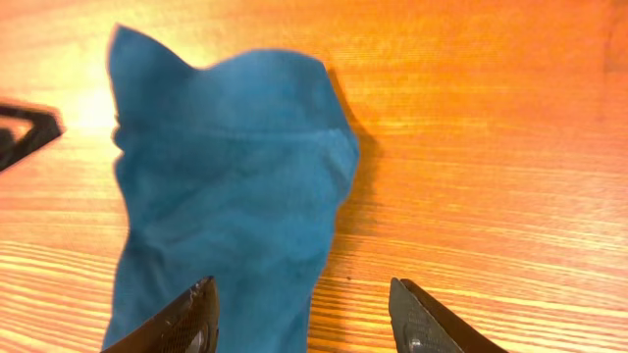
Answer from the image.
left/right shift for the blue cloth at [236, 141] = Left: 6.7 centimetres
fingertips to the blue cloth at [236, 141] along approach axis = 19.7 centimetres
